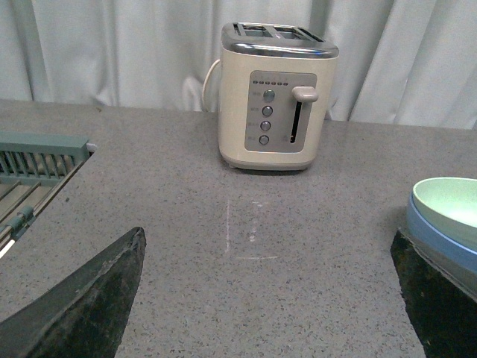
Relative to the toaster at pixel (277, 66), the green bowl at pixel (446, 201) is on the right in the image.
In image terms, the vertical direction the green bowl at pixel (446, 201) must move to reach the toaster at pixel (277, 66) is up.
